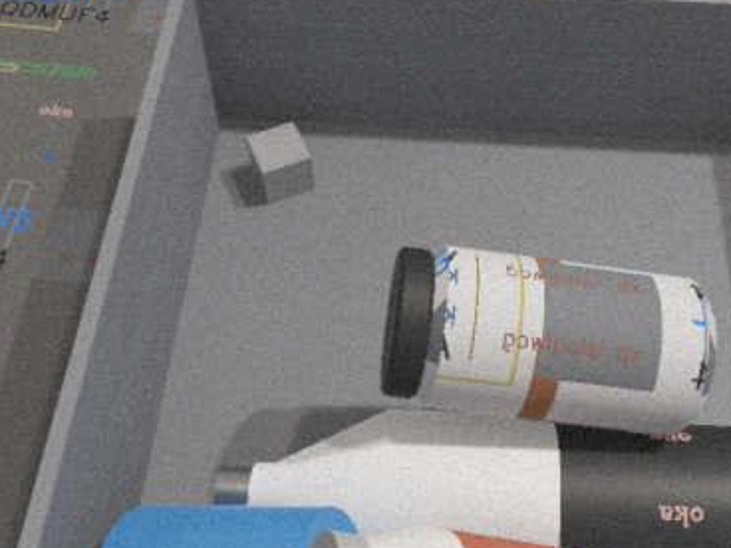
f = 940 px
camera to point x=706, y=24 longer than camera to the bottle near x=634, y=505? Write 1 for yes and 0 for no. 1
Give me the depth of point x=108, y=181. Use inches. About 24.4 inches
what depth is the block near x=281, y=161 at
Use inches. About 22.8 inches
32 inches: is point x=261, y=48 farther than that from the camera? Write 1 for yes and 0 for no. 0
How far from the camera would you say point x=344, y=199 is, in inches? About 23.7 inches
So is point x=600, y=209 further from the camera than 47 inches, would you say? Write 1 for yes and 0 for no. 0
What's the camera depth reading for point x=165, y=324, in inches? About 20.9 inches
